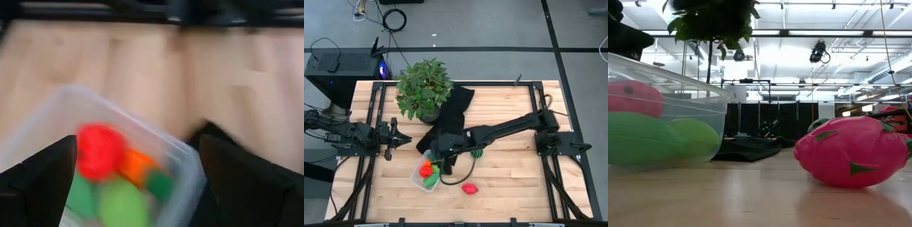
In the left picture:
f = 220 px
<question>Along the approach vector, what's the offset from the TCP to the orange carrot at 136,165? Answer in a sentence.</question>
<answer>Only counting the approach direction, the orange carrot at 136,165 is forward of the fingertip plane by 0.102 m.</answer>
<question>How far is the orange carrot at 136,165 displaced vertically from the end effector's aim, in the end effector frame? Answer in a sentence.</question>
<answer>In the gripper's frame, the orange carrot at 136,165 sits relative to its pointing line, up or down, at 0.087 m down.</answer>
